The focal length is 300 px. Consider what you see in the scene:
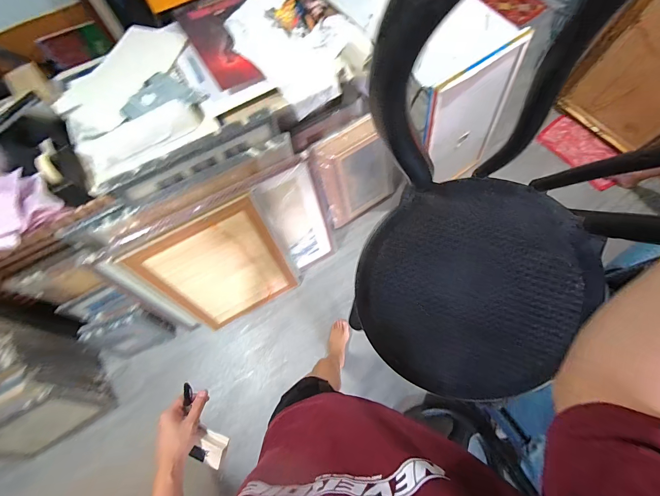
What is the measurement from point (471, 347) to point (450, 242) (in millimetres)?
186

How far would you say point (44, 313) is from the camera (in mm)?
1243

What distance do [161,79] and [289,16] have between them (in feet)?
1.62

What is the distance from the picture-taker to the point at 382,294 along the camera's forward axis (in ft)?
1.81

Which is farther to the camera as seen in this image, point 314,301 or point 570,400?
point 314,301

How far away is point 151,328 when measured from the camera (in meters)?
1.36

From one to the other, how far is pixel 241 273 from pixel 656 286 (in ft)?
3.92

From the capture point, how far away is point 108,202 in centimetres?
91.7

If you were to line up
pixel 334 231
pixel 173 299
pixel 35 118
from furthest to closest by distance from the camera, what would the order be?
pixel 334 231
pixel 173 299
pixel 35 118

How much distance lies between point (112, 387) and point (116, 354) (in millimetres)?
143

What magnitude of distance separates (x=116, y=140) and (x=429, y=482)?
1.10 meters

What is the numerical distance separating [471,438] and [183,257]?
52.57 inches

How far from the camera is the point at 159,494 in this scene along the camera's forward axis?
0.47 m

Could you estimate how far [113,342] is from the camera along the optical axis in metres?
1.32

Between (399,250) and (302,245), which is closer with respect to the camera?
(399,250)

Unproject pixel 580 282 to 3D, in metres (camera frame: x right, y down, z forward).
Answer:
(0.392, 0.054, 0.467)

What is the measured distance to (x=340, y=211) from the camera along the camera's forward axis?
1514 mm

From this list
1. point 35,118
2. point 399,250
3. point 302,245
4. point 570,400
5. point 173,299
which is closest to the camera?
point 570,400

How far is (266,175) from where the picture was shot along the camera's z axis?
3.370 ft

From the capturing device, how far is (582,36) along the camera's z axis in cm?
17.6

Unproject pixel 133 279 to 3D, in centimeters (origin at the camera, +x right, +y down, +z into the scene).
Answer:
(-70.0, 11.1, 106.4)

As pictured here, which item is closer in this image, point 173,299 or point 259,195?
point 259,195

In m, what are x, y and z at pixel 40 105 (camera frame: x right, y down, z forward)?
(-0.890, -0.436, 0.916)
